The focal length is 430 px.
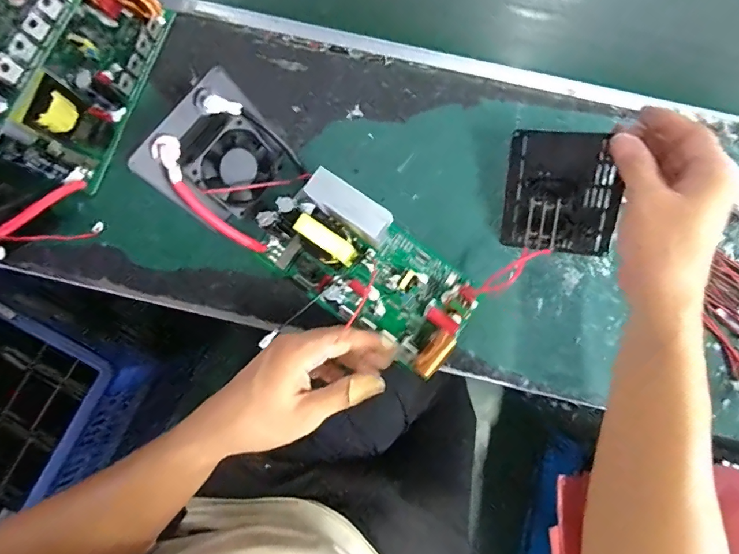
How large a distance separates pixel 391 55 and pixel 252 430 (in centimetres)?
34.8

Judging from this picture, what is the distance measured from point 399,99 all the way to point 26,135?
341mm

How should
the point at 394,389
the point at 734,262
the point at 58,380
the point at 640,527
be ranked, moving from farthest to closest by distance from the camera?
1. the point at 58,380
2. the point at 394,389
3. the point at 734,262
4. the point at 640,527

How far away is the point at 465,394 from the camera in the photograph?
545 millimetres

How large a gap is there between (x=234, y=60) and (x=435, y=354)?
33.1 centimetres

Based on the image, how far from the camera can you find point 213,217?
364 millimetres

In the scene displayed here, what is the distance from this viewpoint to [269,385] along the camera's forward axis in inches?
12.08

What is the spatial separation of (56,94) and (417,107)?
0.31 meters

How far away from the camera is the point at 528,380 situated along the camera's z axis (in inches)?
14.46

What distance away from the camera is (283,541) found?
14.87 inches

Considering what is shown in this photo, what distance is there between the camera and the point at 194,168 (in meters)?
0.33

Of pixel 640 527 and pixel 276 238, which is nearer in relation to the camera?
pixel 640 527

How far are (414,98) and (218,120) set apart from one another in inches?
6.92

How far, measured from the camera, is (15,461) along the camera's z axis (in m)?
0.90

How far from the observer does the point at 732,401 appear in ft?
1.15

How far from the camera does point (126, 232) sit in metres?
0.41

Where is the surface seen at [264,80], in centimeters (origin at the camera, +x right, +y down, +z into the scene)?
(-9.8, -18.5, 41.7)

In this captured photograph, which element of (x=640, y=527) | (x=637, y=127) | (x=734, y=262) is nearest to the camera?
(x=640, y=527)

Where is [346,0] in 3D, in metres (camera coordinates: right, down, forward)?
(-0.065, -0.815, 1.287)

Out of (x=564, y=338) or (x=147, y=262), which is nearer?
(x=564, y=338)

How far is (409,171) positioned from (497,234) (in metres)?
0.10

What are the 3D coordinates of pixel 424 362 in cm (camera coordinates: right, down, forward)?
(4.4, 6.7, 34.1)

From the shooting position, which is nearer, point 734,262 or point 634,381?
point 634,381
